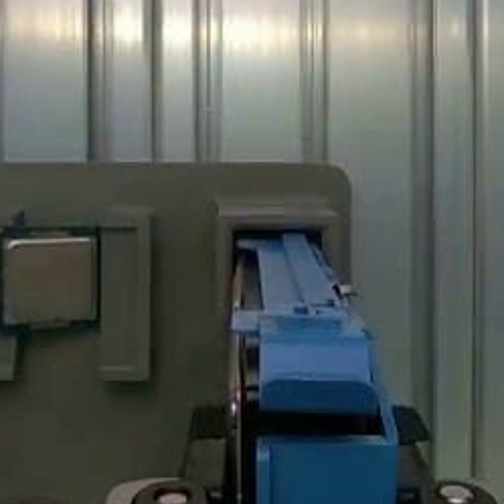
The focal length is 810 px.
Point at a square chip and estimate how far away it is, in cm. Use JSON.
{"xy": [49, 278], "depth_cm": 27.9}
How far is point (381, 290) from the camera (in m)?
0.296
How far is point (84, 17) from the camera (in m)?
0.297
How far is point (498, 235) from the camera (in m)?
0.298
